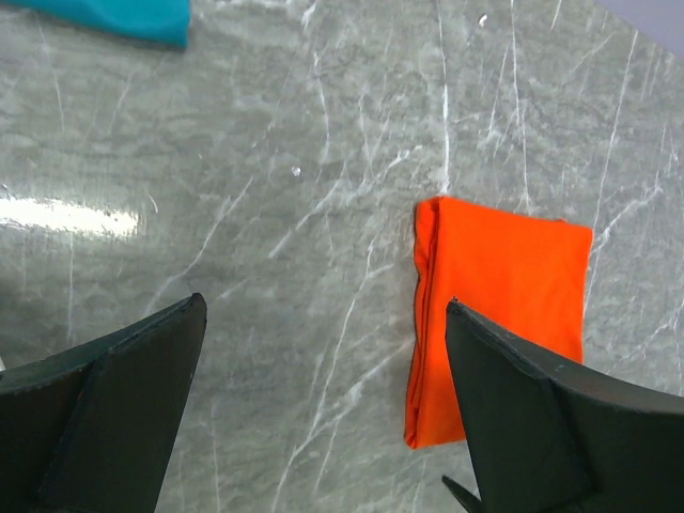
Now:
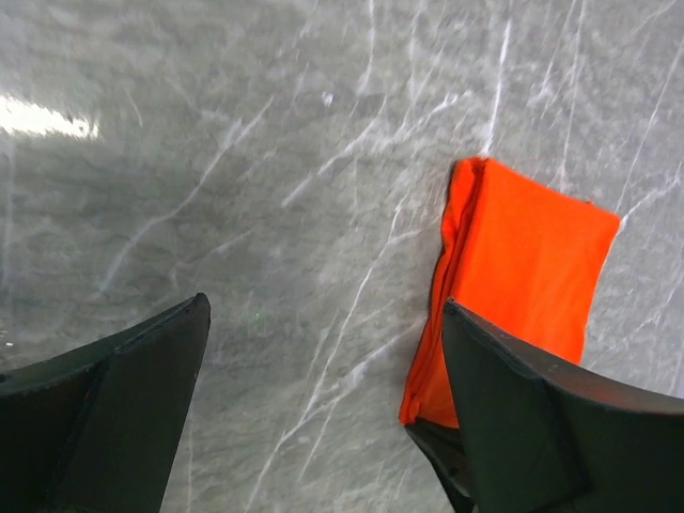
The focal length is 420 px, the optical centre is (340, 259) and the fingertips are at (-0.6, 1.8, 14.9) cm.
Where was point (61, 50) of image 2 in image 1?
[100, 170]
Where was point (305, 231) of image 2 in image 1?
[291, 275]
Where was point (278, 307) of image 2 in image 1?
[276, 338]
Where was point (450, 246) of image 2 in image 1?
[424, 273]
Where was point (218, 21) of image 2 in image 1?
[205, 131]
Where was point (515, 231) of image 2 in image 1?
[481, 253]
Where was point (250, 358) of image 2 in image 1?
[257, 383]
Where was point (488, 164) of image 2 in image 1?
[443, 200]
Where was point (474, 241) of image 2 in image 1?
[441, 265]
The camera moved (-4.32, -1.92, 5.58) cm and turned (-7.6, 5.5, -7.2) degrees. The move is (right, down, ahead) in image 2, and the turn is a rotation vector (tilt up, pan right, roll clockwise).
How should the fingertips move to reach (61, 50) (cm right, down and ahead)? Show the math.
Same point in image 1: (100, 170)
Lens distortion: small
Without the rotation = (100, 170) rotated by (7.6, -5.5, 7.2) degrees = (49, 66)
Parallax in y = 66 - 50 = 16 px
Pixels from centre = 66 - 259 = -193 px
Depth = (focal length * move down - pixels from centre * move ahead) / parallax = (420 * (-1.92) - (-193) * 5.58) / 16 = (-806.4 - (-1076.94)) / 16 = 270.54 / 16 = 16.9 cm
Right of the camera ≈ -11.4 cm
Down from the camera ≈ -8.5 cm
From the fingertips = (right, down, depth) - fingertips = (-11.4, -8.5, 16.9) - (-0.6, 1.8, 14.9) = (-10.8, -10.3, 2.0) cm
Is that point where the fingertips would close? no
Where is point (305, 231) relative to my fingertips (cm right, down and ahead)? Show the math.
Same point in image 1: (291, 275)
Lens distortion: small
Without the rotation = (291, 275) rotated by (7.6, -5.5, 7.2) degrees = (251, 210)
Parallax in x = 251 - 305 = -54 px
Pixels from centre = 251 - 340 = -89 px
Depth = (focal length * move right - pixels from centre * move ahead) / parallax = (420 * (-4.32) - (-89) * 5.58) / (-54) = (-1814.4 - (-496.62)) / (-54) = -1317.78 / (-54) = 24.4 cm
Right of the camera = (x - centre x) * depth / focal length = (305 - 340) * 24.4 / 420 = -2.0 cm
Down from the camera = (y - centre y) * depth / focal length = (231 - 259) * 24.4 / 420 = -1.6 cm
From the fingertips = (right, down, depth) - fingertips = (-2.0, -1.6, 24.4) - (-0.6, 1.8, 14.9) = (-1.4, -3.4, 9.5) cm
Is that point where the fingertips would close? no
